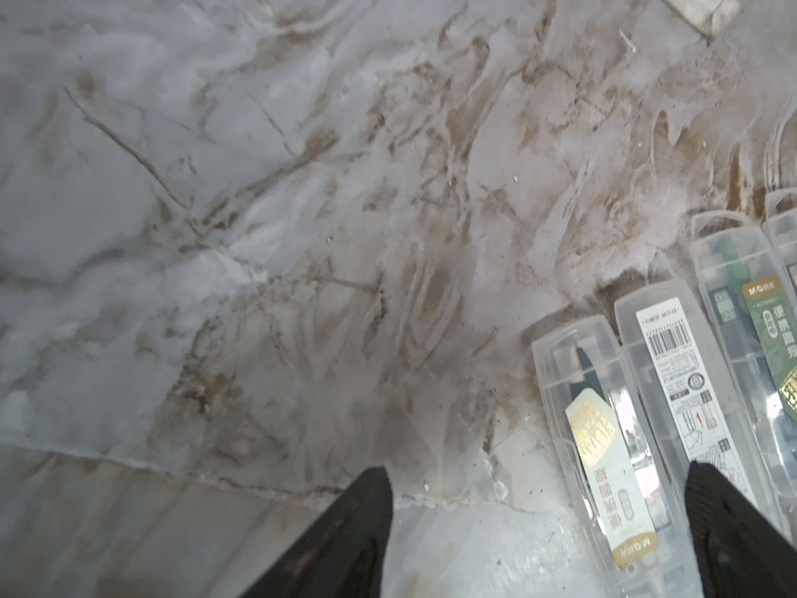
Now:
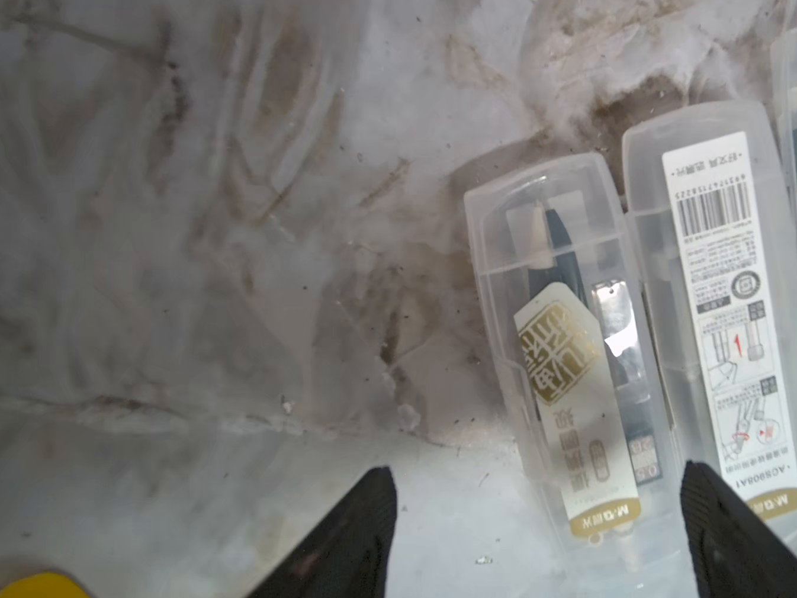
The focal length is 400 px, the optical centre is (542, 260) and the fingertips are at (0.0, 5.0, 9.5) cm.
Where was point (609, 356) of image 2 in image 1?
[623, 433]
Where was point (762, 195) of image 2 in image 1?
[695, 329]
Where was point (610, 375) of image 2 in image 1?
[625, 445]
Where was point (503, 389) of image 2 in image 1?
[561, 461]
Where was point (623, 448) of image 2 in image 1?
[640, 495]
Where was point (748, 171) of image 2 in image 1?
[684, 317]
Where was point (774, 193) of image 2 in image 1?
[702, 328]
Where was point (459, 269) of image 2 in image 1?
[528, 388]
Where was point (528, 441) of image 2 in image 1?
[580, 498]
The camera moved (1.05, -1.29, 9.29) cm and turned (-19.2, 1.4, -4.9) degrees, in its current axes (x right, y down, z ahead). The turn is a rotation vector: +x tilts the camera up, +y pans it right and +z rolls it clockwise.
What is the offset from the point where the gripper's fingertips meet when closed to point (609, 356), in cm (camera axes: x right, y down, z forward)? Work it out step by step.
Same point in image 1: (623, 433)
Lens distortion: small, but non-square pixels can throw off triangulation
Estimated depth ≈ 11.7 cm
Right of the camera ≈ 2.0 cm
Down from the camera ≈ 2.6 cm
From the fingertips = (right, down, depth) - fingertips = (2.0, 2.6, 11.7) - (0.0, 5.0, 9.5) = (2.0, -2.4, 2.2) cm
If I closed now, would that point be between the fingertips? no
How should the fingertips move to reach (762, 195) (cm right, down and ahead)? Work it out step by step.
Same point in image 1: (695, 329)
Lens distortion: small
Without the rotation = (695, 329) rotated by (19.2, -1.4, 4.9) degrees = (682, 206)
Shift in x = 682 - 762 = -80 px
Pixels from centre = 682 - 542 = 140 px
Depth = (focal length * move right - pixels from centre * move ahead) / shift = (400 * 1.05 - 140 * 9.29) / (-80) = (420 - 1300.6) / (-80) = -880.6 / (-80) = 11.0 cm
Right of the camera = (x - centre x) * depth / focal length = (762 - 542) * 11.0 / 400 = 6.0 cm
Down from the camera = (y - centre y) * depth / focal length = (195 - 260) * 11.0 / 400 = -1.8 cm
From the fingertips = (right, down, depth) - fingertips = (6.0, -1.8, 11.0) - (0.0, 5.0, 9.5) = (6.0, -6.8, 1.5) cm
If I closed now, would that point be between the fingertips? no
